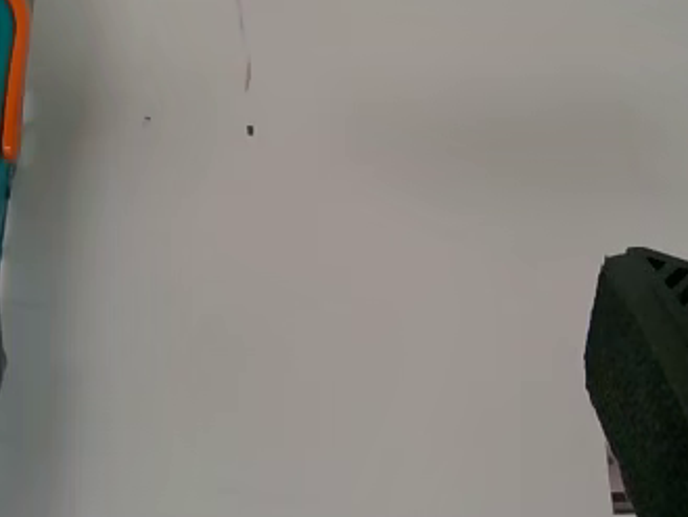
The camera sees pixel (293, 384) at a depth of 42 centimeters.
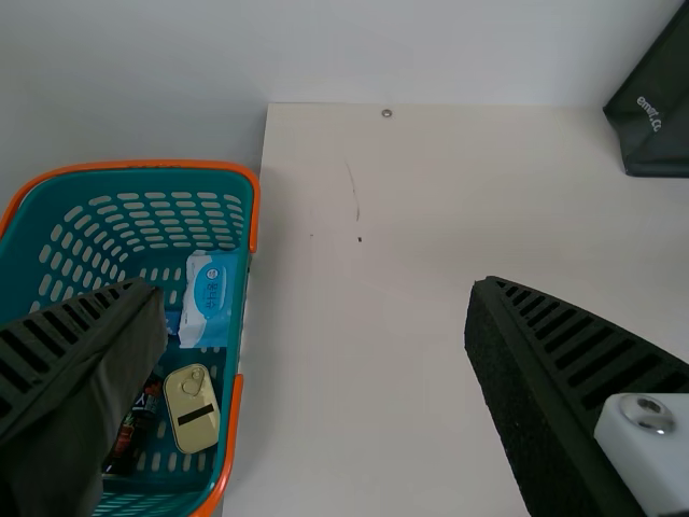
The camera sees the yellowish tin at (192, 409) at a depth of 50 centimeters.
